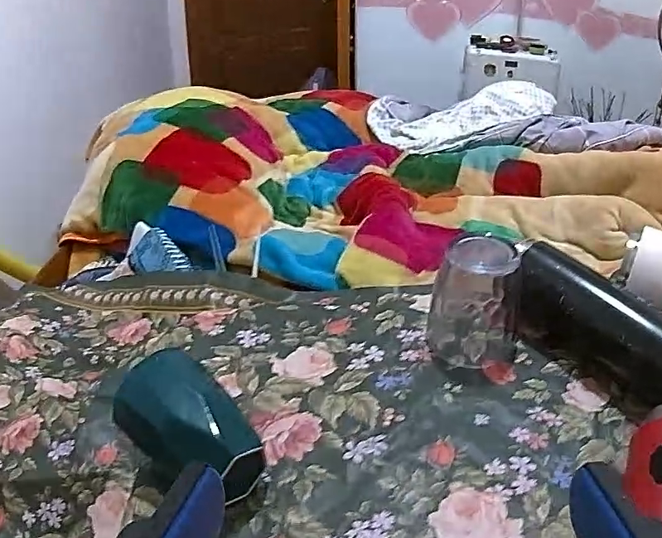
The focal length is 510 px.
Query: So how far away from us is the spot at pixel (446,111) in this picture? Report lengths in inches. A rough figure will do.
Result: Close to 45 in.
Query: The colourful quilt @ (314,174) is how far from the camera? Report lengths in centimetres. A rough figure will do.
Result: Looks like 94 cm.
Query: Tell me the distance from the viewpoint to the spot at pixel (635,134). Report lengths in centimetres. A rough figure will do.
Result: The camera is 83 cm from the spot at pixel (635,134).
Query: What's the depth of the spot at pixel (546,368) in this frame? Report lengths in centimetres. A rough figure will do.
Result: 36 cm.
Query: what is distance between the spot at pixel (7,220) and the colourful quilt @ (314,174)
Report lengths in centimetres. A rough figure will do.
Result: Somewhere around 112 cm.
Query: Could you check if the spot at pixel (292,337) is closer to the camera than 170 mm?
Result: No
